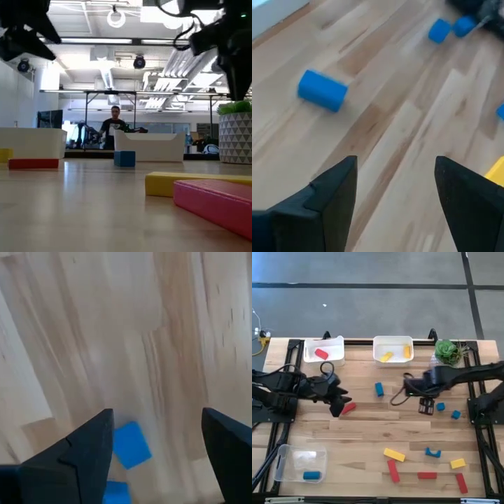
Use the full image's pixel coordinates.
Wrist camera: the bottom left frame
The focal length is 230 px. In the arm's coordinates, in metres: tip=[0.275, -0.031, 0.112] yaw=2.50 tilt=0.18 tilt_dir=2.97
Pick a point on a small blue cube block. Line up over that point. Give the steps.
Small blue cube block: at (132, 444)
Going straight down, the gripper lands at: (129, 364)
Error right in the image ≈ 0.001 m
Error up in the image ≈ -0.079 m
Image right, in the arm's axes = (cos(yaw), sin(yaw)) = (cos(2.50), sin(2.50)) = (-0.801, 0.598)
Image up, in the arm's axes = (-sin(yaw), cos(yaw)) = (-0.598, -0.801)
Move = error right × image right + error up × image up = 0.001 × (-0.801, 0.598) + (-0.079) × (-0.598, -0.801) = (0.046, 0.064) m
Goal = tip + move = (0.275, -0.031) + (0.046, 0.064) = (0.321, 0.033) m
Distance to move = √(0.046² + 0.064²) = 0.079 m
Lined up to begin with (within 0.02 m)? 0.079 ≥ 0.02, so no
